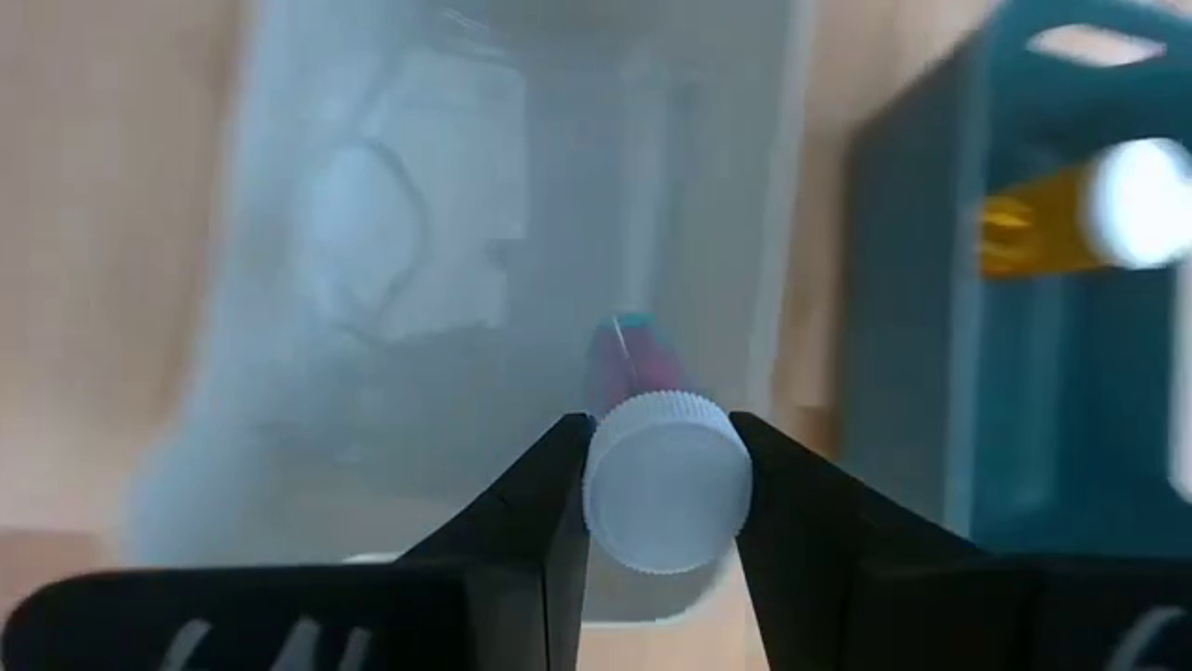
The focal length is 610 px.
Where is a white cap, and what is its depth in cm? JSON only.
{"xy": [667, 476], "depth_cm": 8.5}
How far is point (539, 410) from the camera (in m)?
0.218
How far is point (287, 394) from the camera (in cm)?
19.6
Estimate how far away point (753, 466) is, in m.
0.086
